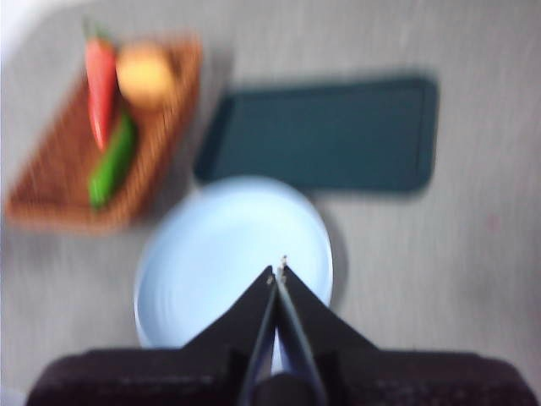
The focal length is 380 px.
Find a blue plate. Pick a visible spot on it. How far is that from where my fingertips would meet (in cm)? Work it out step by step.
Where the fingertips would meet: pixel (276, 275), depth ≈ 13.4 cm
Blue plate: pixel (232, 254), depth ≈ 40.0 cm
Forward = object depth - fingertip depth = 40.0 - 13.4 = 26.6 cm
Right of the fingertips ≈ -4.7 cm
Down from the fingertips ≈ 2.9 cm
Distance = sqrt(forward^2 + right^2 + down^2) = sqrt(26.6^2 + (-4.7)^2 + 2.9^2) = 27.2 cm
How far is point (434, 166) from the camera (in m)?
0.371
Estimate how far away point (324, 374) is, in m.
0.067
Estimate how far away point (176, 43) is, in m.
0.514
